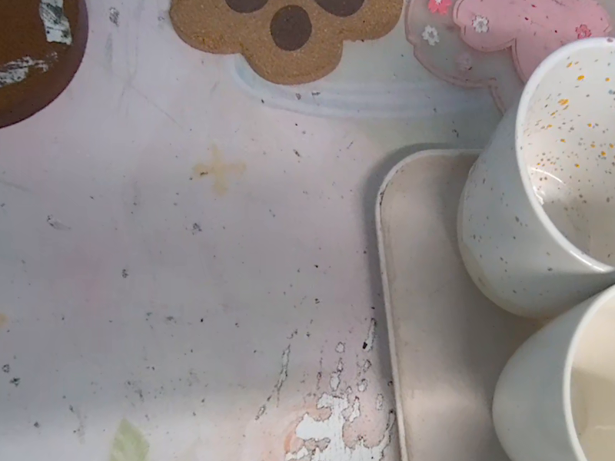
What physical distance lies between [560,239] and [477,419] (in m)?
0.111

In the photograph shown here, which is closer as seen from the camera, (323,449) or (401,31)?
(323,449)

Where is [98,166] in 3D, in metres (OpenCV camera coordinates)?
(-0.090, -0.023, 0.282)

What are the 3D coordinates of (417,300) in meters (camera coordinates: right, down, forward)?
(0.055, 0.033, 0.258)

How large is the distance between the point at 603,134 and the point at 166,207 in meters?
0.208

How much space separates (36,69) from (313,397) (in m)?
0.181

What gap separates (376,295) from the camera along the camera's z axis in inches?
10.35

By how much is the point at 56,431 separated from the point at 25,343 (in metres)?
0.038

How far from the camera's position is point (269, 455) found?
240 millimetres

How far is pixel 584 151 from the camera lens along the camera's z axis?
0.247 meters

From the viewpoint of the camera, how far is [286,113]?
29.2 cm

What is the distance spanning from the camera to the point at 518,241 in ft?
0.622

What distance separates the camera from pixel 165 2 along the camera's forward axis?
30.7 centimetres

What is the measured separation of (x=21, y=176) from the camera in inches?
11.02

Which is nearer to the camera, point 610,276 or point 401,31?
point 610,276

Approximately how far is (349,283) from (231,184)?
0.072m

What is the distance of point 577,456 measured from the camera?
141mm

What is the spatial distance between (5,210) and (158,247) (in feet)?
0.205

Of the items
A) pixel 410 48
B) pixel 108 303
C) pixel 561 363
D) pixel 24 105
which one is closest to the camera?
pixel 561 363

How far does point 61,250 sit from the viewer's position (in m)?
0.269

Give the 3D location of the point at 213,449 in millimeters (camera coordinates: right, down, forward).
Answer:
(-42, 94, 241)

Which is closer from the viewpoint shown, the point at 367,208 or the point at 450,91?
the point at 367,208

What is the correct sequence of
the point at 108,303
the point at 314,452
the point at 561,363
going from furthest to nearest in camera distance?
the point at 108,303 > the point at 314,452 > the point at 561,363
